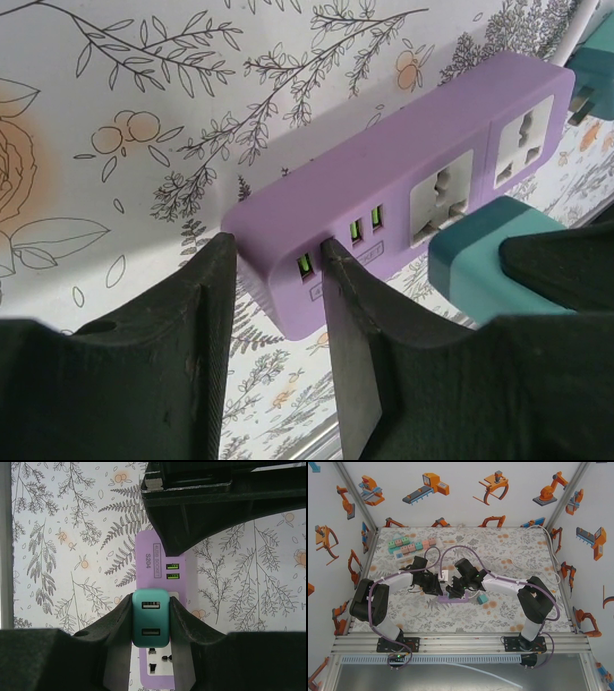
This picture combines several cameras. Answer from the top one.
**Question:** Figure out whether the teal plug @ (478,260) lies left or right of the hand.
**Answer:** Right

